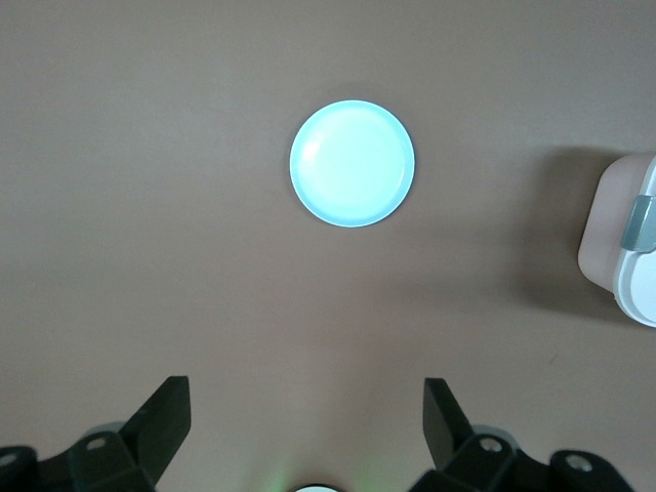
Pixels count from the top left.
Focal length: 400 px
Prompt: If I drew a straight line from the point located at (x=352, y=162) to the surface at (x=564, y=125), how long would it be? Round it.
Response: ~13 in

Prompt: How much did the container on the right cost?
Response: I can't tell its price from a photo.

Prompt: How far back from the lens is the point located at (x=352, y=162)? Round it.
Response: ~24 in

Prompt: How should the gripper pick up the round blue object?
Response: Center the open fingers over it, lower them to either side, and close gently on its edges.

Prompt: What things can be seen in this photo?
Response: A pale blue disc, part of a white container, black gripper fingers, a white rounded edge at the bottom, and a grey surface.

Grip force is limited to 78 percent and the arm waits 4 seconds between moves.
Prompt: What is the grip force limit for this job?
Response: The grip force limit is 78 percent.

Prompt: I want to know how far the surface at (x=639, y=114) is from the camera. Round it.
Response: ~23 in

